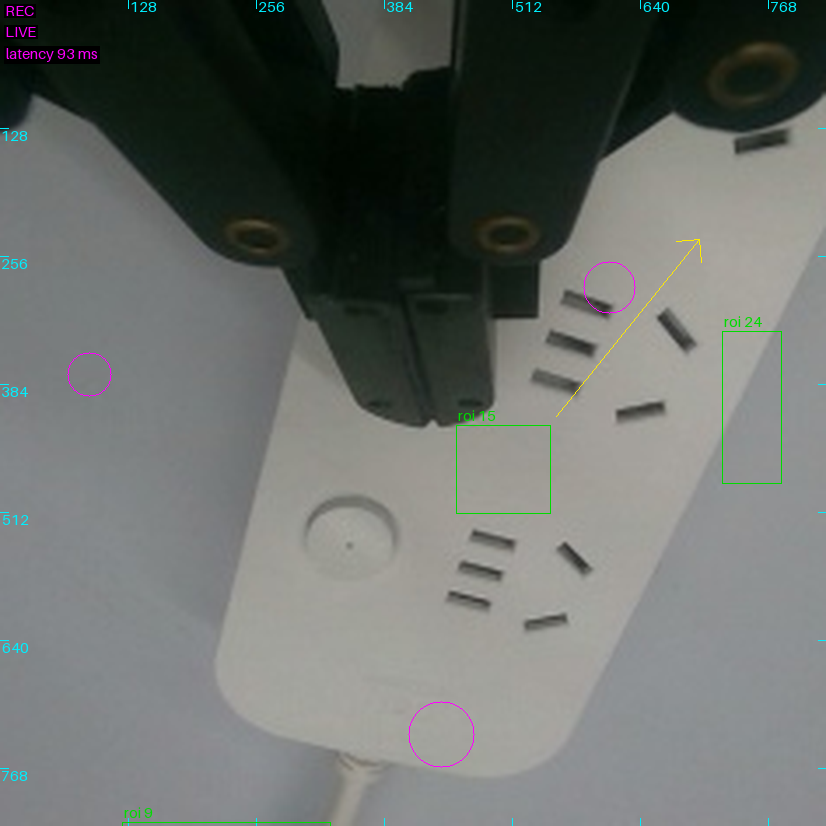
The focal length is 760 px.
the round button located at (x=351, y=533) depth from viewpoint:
12.1 cm
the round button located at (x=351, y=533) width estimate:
1.4 cm
